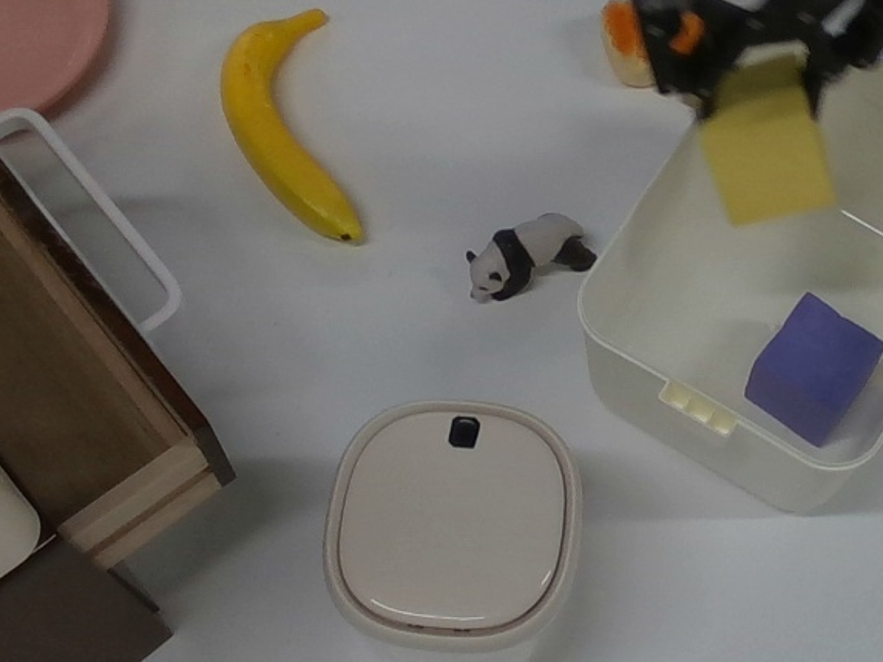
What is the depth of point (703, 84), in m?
0.719
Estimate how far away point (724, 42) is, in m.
0.687
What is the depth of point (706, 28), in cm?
70.8
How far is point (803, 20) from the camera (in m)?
0.675
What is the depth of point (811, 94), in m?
0.743
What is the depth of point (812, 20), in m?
0.676
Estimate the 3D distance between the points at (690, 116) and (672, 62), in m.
0.057
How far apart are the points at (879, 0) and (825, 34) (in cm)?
3.1
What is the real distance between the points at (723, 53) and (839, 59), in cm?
7.3
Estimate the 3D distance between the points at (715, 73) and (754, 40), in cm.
2.8
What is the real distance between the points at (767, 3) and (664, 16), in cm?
6.2
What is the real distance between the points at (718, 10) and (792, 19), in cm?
4.1
